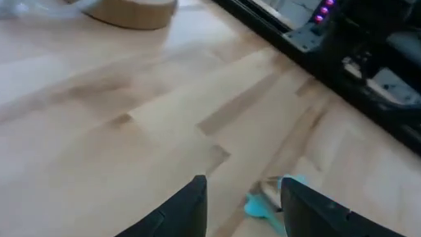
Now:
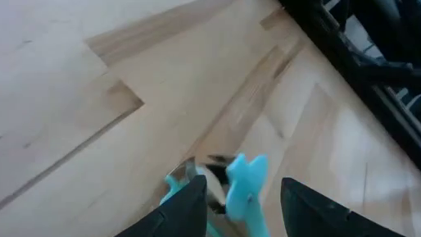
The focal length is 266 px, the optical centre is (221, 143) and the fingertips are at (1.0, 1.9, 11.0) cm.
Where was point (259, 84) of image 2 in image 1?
[299, 135]
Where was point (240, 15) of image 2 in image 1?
[281, 90]
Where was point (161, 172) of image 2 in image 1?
[244, 192]
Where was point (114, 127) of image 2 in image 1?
[215, 169]
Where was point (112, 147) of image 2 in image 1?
[216, 180]
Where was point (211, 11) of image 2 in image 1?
[263, 91]
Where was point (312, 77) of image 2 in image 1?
[343, 125]
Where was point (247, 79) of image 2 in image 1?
[290, 132]
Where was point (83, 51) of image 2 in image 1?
[194, 130]
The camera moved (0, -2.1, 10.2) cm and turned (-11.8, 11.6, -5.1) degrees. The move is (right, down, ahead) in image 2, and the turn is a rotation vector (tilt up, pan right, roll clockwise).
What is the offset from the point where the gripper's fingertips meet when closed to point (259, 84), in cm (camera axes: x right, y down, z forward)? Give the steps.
Match in image 1: (299, 135)
Lens distortion: small
Corrected for the turn = (299, 135) rotated by (11.8, -11.6, 5.1) degrees = (247, 85)
Parallax in x = 247 - 259 = -12 px
Pixels from centre = 247 - 221 = 26 px
Depth = (focal length · move right - pixels from centre · move ahead) / parallax = (266 · 0 - 26 · 10.2) / (-12) = (0 - 265.2) / (-12) = -265.2 / (-12) = 22.1 cm
Right of the camera = (x - centre x) · depth / focal length = (259 - 221) · 22.1 / 266 = 3.2 cm
Down from the camera = (y - centre y) · depth / focal length = (84 - 143) · 22.1 / 266 = -4.9 cm
Offset = (right, down, depth) - fingertips = (3.2, -4.9, 22.1) - (1.0, 1.9, 11.0) = (2.2, -6.8, 11.1) cm
Is that point where the fingertips would close? no
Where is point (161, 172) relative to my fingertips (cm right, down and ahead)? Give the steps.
Match in image 1: (244, 192)
Lens distortion: small
Corrected for the turn = (244, 192) rotated by (11.8, -11.6, 5.1) degrees = (188, 136)
Parallax in y = 136 - 172 = -36 px
Pixels from centre = 136 - 143 = -7 px
Depth = (focal length · move down - pixels from centre · move ahead) / parallax = (266 · (-2.1) - (-7) · 10.2) / (-36) = (-558.6 - (-71.4)) / (-36) = -487.2 / (-36) = 13.5 cm
Right of the camera = (x - centre x) · depth / focal length = (161 - 221) · 13.5 / 266 = -3.0 cm
Down from the camera = (y - centre y) · depth / focal length = (172 - 143) · 13.5 / 266 = 1.5 cm
Offset = (right, down, depth) - fingertips = (-3.0, 1.5, 13.5) - (1.0, 1.9, 11.0) = (-4.0, -0.4, 2.5) cm
Is that point where the fingertips would close? no
